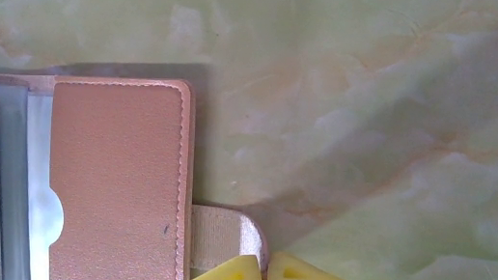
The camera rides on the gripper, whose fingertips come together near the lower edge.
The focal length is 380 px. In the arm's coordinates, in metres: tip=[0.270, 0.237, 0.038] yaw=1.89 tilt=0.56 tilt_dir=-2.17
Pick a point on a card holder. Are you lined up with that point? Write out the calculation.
Card holder: pixel (122, 239)
Spot straight below the gripper: (293, 243)
Gap right in the image: about -0.057 m
Gap up in the image: about -0.001 m
Image right, in the arm's axes = (cos(yaw), sin(yaw)) = (cos(1.89), sin(1.89)) = (-0.314, 0.949)
Image up, in the arm's axes = (-sin(yaw), cos(yaw)) = (-0.949, -0.314)
Move = gap right * image right + gap up * image up = -0.057 * (-0.314, 0.949) + (-0.001) * (-0.949, -0.314) = (0.019, -0.054) m
Goal = tip + move = (0.270, 0.237) + (0.019, -0.054) = (0.289, 0.183) m
Distance to move = sqrt(0.019^2 + (-0.054)^2) = 0.057 m
Lined up (within 0.02 m)? 0.057 >= 0.02, so no
